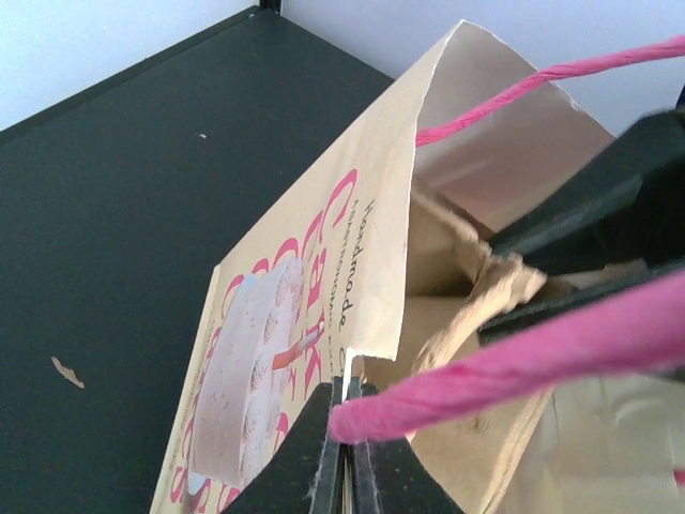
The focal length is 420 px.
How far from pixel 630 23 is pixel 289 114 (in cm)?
45.0

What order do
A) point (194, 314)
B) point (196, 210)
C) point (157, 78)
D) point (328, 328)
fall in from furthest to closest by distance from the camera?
point (157, 78) > point (196, 210) > point (194, 314) > point (328, 328)

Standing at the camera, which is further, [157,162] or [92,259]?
[157,162]

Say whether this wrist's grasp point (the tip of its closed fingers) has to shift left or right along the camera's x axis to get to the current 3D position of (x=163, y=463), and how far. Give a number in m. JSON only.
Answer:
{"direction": "left", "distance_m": 0.146}

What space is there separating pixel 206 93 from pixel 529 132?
0.518 metres

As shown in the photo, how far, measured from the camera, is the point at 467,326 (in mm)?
130

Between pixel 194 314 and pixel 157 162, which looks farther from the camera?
pixel 157 162

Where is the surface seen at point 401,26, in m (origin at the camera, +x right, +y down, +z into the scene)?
(0.094, -0.377, 0.671)

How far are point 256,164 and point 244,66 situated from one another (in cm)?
20.0

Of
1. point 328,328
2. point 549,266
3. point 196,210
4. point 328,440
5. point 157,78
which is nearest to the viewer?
point 328,440

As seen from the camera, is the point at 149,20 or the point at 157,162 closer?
the point at 157,162

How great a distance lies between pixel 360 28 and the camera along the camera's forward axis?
2.336 feet

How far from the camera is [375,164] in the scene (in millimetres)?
131

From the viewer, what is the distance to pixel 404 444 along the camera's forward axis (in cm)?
6.3

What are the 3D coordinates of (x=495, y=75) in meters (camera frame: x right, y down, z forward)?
(0.058, -0.070, 0.159)

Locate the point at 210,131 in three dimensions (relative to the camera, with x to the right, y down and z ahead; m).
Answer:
(-0.173, -0.167, 0.543)

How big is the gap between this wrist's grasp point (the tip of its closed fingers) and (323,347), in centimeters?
2.6

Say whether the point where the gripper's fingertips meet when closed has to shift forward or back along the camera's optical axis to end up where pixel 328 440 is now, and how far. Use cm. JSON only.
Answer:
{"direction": "back", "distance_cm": 3.0}

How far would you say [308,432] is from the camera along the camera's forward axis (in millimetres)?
67

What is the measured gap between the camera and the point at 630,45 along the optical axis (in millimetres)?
531

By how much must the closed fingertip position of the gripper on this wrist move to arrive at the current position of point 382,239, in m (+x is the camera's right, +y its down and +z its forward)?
(0.010, -0.038, 0.014)

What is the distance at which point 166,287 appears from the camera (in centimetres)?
41.8

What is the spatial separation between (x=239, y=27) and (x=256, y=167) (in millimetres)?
312

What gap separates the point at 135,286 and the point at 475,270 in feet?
1.201

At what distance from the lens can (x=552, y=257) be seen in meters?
0.159

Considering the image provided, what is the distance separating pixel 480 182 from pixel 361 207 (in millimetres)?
93

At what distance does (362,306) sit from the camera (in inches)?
4.15
